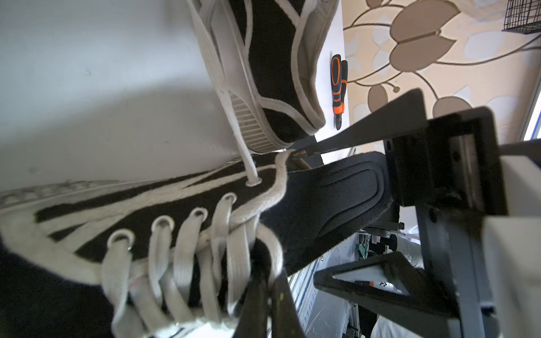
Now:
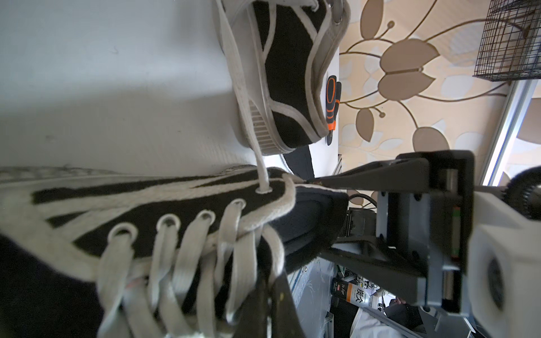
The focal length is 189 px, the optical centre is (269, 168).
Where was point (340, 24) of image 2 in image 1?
[330, 1]
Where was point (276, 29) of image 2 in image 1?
[254, 20]
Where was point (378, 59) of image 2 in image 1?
[387, 28]
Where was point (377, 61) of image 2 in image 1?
[386, 30]
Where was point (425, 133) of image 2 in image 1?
[446, 104]
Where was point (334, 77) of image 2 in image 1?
[338, 56]
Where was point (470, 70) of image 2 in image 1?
[499, 24]
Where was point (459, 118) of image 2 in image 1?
[487, 82]
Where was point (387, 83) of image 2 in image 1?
[400, 53]
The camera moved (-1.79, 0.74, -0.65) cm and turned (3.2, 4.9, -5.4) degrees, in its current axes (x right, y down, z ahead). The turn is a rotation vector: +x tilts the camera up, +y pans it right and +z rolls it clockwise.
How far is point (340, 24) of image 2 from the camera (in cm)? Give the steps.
Same point in image 1: (330, 1)
Lens distortion: small, but non-square pixels can throw off triangulation
Estimated depth ~ 17.8 cm
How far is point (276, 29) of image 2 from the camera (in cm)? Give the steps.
Same point in image 1: (254, 20)
Lens distortion: small, but non-square pixels can throw off triangulation
Estimated depth ~ 13.8 cm
